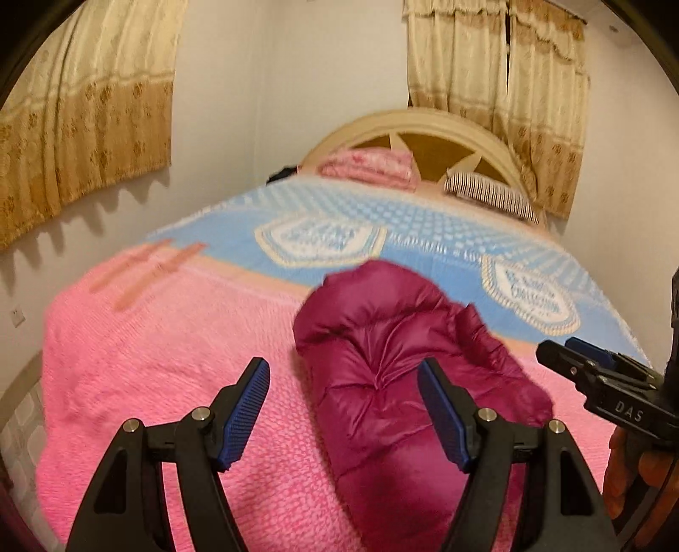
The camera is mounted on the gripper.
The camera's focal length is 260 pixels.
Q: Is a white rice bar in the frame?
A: No.
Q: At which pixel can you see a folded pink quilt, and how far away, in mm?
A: (x=368, y=164), 1356 millimeters
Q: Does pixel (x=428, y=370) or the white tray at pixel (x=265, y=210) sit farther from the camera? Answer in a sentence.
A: I don't see the white tray anywhere in the frame.
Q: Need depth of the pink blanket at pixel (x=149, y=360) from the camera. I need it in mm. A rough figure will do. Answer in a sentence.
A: The camera sees the pink blanket at pixel (x=149, y=360) at a depth of 260 millimeters.
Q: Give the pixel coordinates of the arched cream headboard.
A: (x=425, y=122)
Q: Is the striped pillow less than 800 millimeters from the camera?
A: No.
